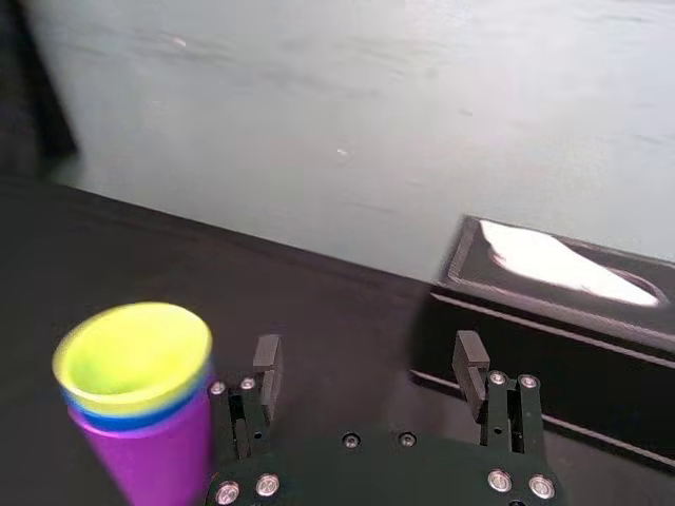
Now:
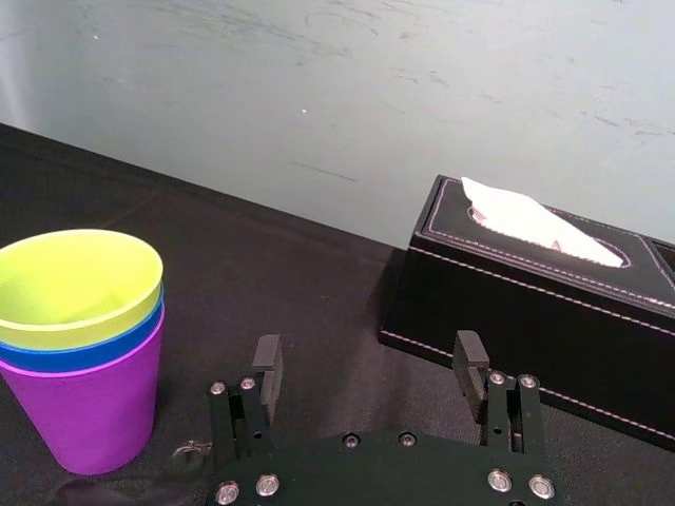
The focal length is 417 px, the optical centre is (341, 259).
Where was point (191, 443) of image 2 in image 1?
hidden
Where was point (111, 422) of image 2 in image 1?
[171, 471]
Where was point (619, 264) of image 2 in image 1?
[651, 301]
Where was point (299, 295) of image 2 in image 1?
[336, 338]
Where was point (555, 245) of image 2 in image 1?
[581, 285]
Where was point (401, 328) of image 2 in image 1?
[432, 369]
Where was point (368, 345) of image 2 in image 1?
[402, 385]
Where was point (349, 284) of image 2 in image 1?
[384, 324]
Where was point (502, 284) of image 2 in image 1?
[524, 327]
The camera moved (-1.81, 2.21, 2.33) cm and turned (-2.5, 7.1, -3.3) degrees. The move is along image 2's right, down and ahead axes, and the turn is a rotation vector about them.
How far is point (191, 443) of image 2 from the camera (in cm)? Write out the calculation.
Match in image 1: hidden, so can't triangulate
Depth: about 21.7 cm
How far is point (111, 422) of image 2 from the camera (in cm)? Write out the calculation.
Match in image 1: (171, 471)
Lens distortion: small
Without the rotation = (171, 471) rotated by (2.5, -7.1, 3.3) degrees = (99, 449)
Shift in y = 449 - 422 = 27 px
Pixels from centre = 449 - 259 = 190 px
Depth = (focal length * move down - pixels from centre * move ahead) / shift = (417 * 2.21 - 190 * 2.33) / 27 = (921.57 - 442.7) / 27 = 478.87 / 27 = 17.7 cm
